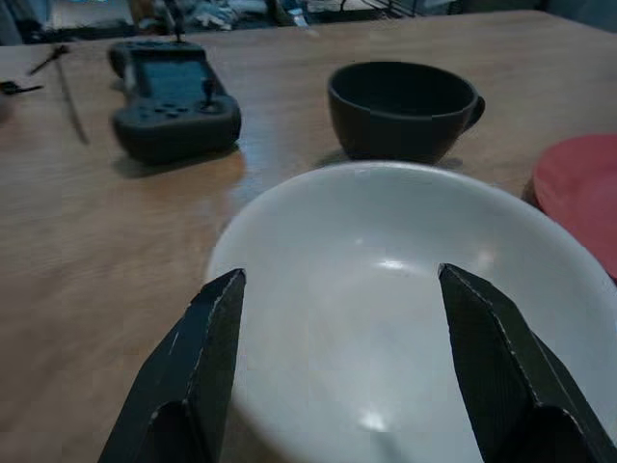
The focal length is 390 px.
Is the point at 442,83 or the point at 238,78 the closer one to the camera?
the point at 442,83

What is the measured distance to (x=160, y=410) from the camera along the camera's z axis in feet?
0.203

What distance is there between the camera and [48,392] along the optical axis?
0.160 m

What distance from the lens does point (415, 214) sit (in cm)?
21.6

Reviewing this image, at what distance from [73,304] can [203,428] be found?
159mm

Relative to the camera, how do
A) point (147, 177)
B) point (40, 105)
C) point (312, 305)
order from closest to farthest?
point (312, 305), point (147, 177), point (40, 105)

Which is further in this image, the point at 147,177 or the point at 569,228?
the point at 147,177

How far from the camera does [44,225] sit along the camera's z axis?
0.239m

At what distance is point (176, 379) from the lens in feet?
0.219

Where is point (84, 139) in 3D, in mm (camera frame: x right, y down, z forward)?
(-184, -73, 319)

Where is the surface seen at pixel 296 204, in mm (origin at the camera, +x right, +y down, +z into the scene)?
(-9, -13, 200)

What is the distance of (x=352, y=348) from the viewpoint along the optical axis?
0.178m

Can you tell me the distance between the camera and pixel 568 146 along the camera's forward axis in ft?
1.010

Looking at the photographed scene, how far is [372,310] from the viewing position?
0.195 m

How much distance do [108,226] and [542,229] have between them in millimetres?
234

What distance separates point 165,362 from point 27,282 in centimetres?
17.9

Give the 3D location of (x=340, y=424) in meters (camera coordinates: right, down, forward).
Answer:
(0.010, 0.072, 0.149)

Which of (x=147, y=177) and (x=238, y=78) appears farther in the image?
(x=238, y=78)

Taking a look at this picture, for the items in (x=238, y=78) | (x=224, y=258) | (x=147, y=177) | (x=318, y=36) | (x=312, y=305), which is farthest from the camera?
(x=318, y=36)

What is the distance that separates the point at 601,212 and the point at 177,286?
0.873 ft

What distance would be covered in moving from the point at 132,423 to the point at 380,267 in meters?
0.164

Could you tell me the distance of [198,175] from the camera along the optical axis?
0.939 feet

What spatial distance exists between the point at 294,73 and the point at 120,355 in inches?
14.61
